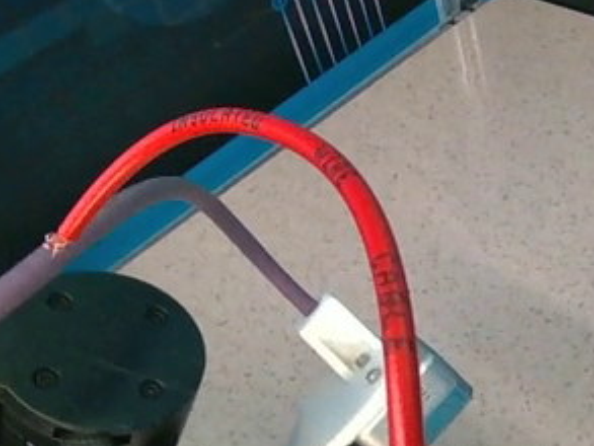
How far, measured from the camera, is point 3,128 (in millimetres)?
676

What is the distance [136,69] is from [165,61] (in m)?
0.03

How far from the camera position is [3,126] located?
676 mm

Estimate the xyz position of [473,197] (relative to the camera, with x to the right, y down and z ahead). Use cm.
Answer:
(14.3, -2.1, 63.2)

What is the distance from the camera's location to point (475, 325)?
0.54 meters

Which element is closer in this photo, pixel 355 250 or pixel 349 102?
pixel 355 250

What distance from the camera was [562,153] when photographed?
636 mm

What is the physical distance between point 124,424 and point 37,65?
0.52 metres

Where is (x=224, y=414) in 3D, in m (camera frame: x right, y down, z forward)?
(-0.049, 0.133, 0.557)

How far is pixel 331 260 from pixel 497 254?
0.433 feet

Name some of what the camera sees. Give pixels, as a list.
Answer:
- single red cable (367, 219)

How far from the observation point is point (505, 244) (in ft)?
1.92

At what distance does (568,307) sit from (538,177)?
0.454ft

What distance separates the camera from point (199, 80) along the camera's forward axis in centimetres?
76.6

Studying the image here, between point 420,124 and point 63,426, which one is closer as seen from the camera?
point 63,426

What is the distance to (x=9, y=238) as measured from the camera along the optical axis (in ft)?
2.36

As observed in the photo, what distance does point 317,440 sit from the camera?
0.905ft
